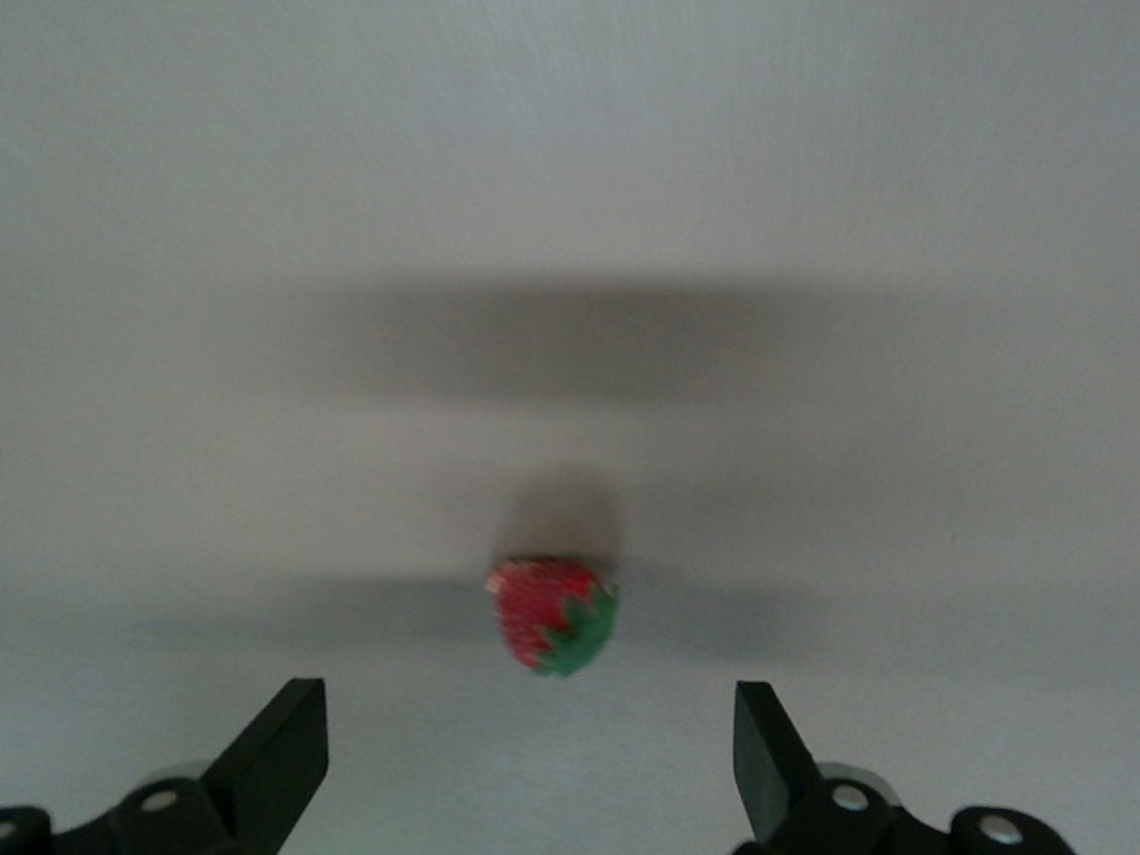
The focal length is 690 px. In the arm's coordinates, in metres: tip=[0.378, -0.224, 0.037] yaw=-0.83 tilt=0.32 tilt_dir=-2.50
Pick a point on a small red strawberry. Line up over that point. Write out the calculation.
Small red strawberry: at (554, 618)
Where the gripper would land: (535, 663)
Error right in the picture ~ 0.004 m
Error up in the picture ~ 0.012 m
Picture right, in the arm's axes = (cos(yaw), sin(yaw)) = (cos(-0.83), sin(-0.83)) = (0.675, -0.738)
Picture up, in the arm's axes = (-sin(yaw), cos(yaw)) = (0.738, 0.675)
Move = error right * picture right + error up * picture up = 0.004 * (0.675, -0.738) + 0.012 * (0.738, 0.675) = (0.012, 0.005) m
Target = tip + move = (0.378, -0.224) + (0.012, 0.005) = (0.390, -0.219) m
Distance to move = sqrt(0.012**2 + 0.005**2) = 0.013 m
Already lined up (within 0.02 m)? 0.013 < 0.02, so yes
